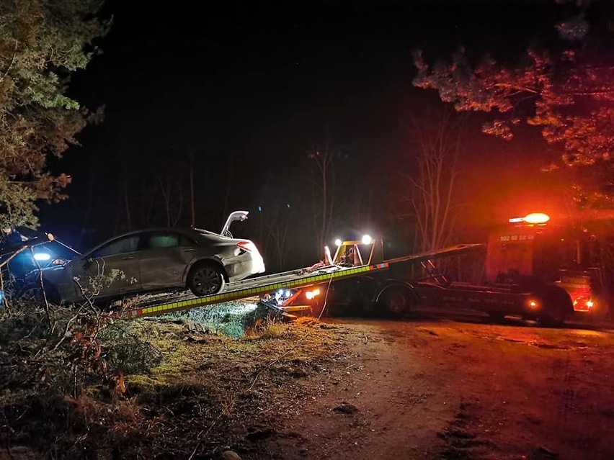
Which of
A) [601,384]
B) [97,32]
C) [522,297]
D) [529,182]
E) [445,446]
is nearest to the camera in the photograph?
[445,446]

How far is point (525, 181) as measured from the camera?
18.2 meters

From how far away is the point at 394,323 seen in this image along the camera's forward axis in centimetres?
1120

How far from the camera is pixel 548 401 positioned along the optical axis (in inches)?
224

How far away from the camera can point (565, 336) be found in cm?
983

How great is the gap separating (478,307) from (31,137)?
1154 centimetres

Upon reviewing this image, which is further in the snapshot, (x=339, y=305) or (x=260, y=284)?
(x=339, y=305)

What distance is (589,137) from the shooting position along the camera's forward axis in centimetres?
1044

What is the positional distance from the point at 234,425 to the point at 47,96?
7379 millimetres

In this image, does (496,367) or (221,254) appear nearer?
(496,367)

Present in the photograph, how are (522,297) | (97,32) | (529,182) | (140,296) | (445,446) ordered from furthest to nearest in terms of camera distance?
(529,182)
(522,297)
(97,32)
(140,296)
(445,446)

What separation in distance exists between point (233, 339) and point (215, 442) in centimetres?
409

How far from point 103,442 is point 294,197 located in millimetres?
30821

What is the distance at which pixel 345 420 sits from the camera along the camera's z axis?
4980mm

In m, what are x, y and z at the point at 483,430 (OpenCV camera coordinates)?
(1.81, 2.06, 4.82)

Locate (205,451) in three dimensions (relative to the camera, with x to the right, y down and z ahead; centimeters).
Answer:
(-91, 199, 423)

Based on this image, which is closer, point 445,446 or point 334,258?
point 445,446

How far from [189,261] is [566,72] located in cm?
835

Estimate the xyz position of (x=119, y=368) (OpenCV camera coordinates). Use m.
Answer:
(-2.39, 1.77, 6.02)

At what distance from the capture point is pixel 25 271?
9906mm

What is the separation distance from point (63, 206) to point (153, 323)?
106 feet

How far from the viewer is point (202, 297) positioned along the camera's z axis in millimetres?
8492

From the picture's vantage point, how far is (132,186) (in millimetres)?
36906
